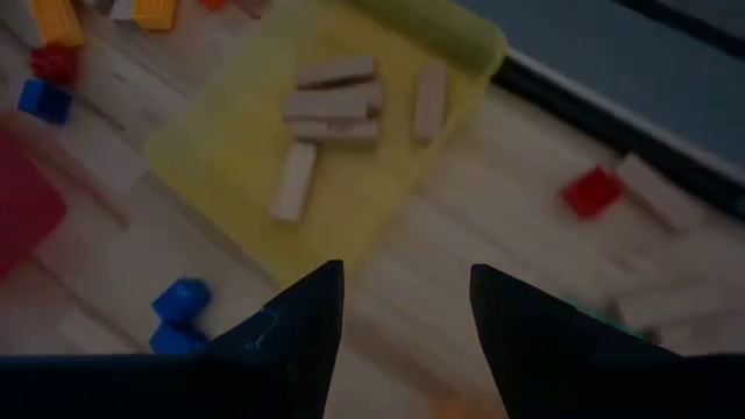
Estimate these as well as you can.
Q: To approach the blue brick at (44, 100), should a gripper at the image's centre head left or right in the picture?
[A] right
[B] left
A: [B]
Q: Hand placement for shoving the plain wooden block at (288, 205) toward the gripper: left or right side of it, from the camera's view?
[A] right
[B] left
A: [B]
Q: Camera's view: is leftward or rightward the way to push the blue brick at (44, 100) so it ends up touching the plain wooden block at (288, 205)?
[A] leftward
[B] rightward
A: [B]
Q: In a top-to-bottom list of what's in the photo, would the blue brick at (44, 100) be placed ahead of the plain wooden block at (288, 205)?
[A] yes
[B] no
A: [A]
